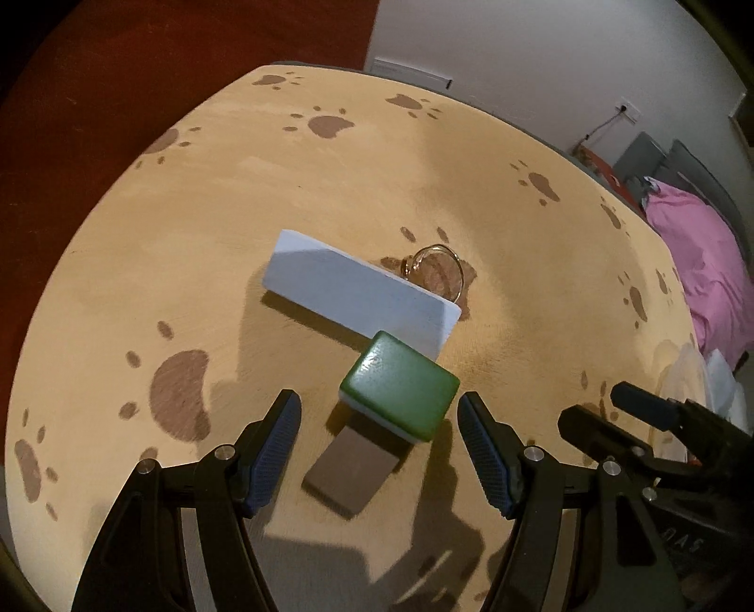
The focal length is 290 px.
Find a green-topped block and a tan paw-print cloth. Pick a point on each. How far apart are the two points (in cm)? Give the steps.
Green-topped block: at (399, 387), depth ≈ 10.2 cm
Tan paw-print cloth: at (158, 345), depth ≈ 11.5 cm
Offset in the image plane ≈ 11.8 cm
Depth offset = 11.5 − 10.2 = 1.3 cm
Straight-line distance = √(offset in the image plane² + depth offset²) = √(11.8² + 1.3²) = 11.9 cm
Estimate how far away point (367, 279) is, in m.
0.126
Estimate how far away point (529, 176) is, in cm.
24.4
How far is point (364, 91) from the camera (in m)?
0.251
